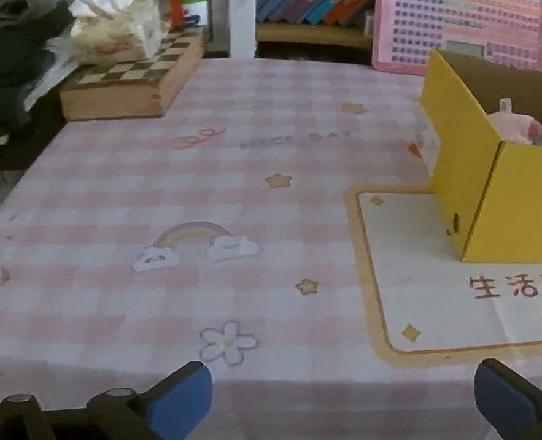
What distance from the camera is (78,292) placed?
0.339 metres

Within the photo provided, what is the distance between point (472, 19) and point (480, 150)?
49.1cm

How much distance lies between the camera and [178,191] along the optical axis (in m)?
0.441

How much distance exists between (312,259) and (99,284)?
17.4cm

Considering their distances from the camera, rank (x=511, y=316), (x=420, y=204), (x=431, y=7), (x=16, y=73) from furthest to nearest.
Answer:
(x=431, y=7) → (x=16, y=73) → (x=420, y=204) → (x=511, y=316)

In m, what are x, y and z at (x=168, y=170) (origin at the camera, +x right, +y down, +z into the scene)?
(-0.108, -0.052, 0.471)

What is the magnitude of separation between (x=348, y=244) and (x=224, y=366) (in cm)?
15.1

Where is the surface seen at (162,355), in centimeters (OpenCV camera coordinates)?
(-7.5, 8.9, 29.5)

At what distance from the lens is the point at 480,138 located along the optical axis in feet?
1.069

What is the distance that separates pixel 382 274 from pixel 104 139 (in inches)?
14.62

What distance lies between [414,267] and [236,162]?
220 mm

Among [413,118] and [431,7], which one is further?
[431,7]

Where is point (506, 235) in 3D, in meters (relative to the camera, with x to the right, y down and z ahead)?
(0.191, 0.011, 0.339)

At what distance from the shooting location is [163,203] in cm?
42.7

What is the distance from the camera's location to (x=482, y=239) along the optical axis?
34.4 centimetres

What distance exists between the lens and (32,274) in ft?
1.162

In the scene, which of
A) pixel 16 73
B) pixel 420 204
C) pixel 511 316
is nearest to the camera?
pixel 511 316

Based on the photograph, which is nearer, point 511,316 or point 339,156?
point 511,316

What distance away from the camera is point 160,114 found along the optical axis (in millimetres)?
568

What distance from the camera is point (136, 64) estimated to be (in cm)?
59.8

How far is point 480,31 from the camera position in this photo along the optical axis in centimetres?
68.2

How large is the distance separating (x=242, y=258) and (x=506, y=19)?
648 millimetres

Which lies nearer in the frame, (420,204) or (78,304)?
(78,304)
